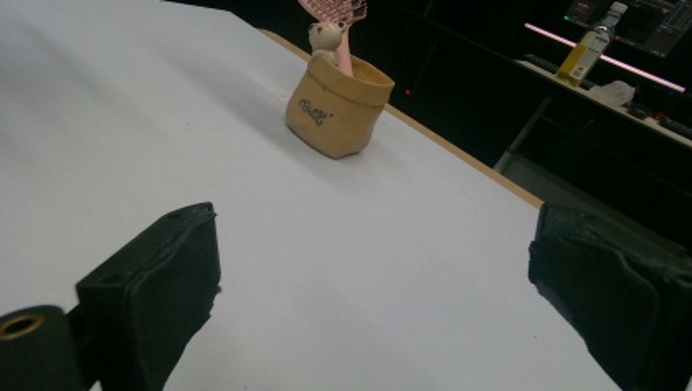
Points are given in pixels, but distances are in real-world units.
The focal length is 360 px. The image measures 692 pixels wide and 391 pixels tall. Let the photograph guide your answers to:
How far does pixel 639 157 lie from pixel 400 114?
4.478ft

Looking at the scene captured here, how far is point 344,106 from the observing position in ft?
0.998

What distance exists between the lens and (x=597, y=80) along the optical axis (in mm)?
1376

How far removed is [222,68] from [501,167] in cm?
150.9

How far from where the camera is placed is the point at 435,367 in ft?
0.616

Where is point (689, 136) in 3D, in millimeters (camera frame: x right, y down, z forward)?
(1121, -194, 1170)

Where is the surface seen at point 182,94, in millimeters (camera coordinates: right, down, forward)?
(-150, -92, 326)

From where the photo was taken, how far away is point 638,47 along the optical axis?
1.287m

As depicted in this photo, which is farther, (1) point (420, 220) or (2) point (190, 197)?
(1) point (420, 220)

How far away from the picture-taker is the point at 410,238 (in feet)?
0.900

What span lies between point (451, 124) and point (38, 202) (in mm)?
1722

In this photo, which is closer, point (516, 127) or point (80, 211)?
point (80, 211)

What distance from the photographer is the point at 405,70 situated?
1788mm

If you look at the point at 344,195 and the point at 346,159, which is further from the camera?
the point at 346,159

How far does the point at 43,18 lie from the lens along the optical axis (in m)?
0.345

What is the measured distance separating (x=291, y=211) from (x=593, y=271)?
0.197 m

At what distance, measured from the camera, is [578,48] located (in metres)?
1.148

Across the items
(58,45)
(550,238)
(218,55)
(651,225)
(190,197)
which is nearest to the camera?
(550,238)

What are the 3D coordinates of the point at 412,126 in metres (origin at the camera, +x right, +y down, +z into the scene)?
(0.099, -0.104, 0.541)

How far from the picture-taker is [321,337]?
17.7cm

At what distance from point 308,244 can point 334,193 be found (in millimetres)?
69

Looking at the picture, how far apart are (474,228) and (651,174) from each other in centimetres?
153.2

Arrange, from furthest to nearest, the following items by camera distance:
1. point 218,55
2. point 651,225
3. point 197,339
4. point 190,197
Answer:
point 651,225, point 218,55, point 190,197, point 197,339
